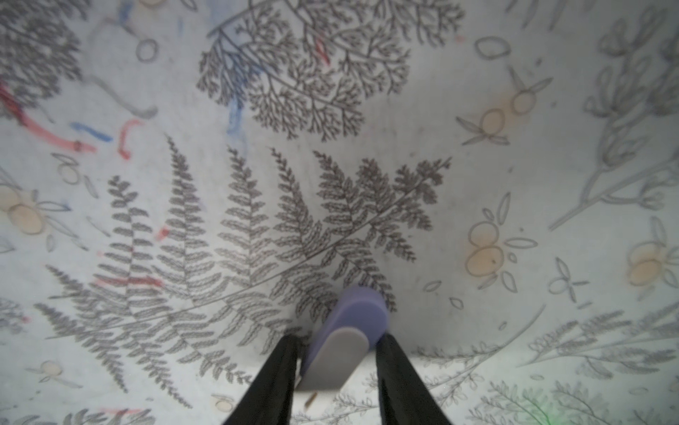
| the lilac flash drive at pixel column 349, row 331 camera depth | 8.5 cm |
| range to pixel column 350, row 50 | 6.3 cm |
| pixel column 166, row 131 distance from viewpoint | 7.0 cm |
